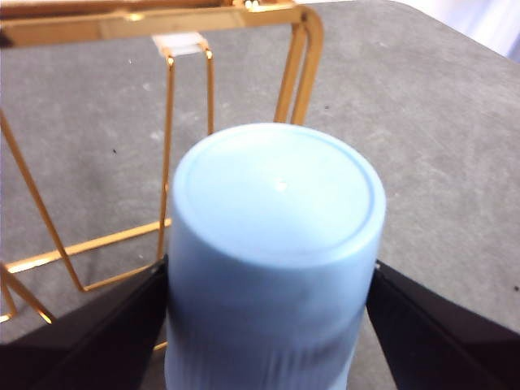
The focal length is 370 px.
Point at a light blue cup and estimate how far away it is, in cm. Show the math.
Location: (279, 205)
Endpoints: (169, 254), (374, 261)
Apparent span = √((374 - 169)² + (261 - 254)²) = 205 px
Real span ≈ 5.5 cm
Depth = focal length × real span / apparent span = 370 × 5.5 / 205 = 9.9 cm
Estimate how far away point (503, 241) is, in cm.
31.4
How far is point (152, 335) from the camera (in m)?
0.115
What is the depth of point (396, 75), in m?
0.514
